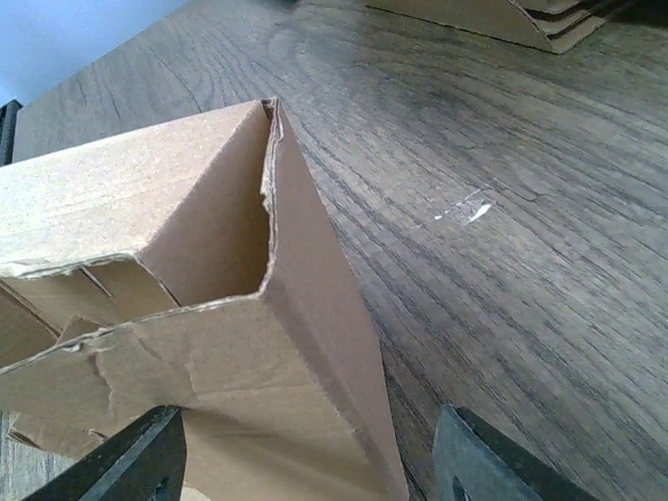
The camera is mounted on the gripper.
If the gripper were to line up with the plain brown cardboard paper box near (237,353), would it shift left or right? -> left
